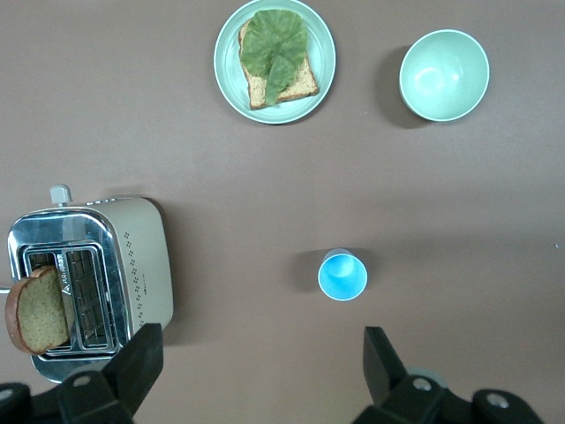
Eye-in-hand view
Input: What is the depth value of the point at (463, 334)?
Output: around 63.3 centimeters
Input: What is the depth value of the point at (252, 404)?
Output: around 67.0 centimeters
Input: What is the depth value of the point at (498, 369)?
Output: around 64.0 centimeters
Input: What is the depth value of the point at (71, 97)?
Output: around 59.9 centimeters
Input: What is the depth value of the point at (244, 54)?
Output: around 55.5 centimeters
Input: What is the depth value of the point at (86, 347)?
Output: around 47.6 centimeters
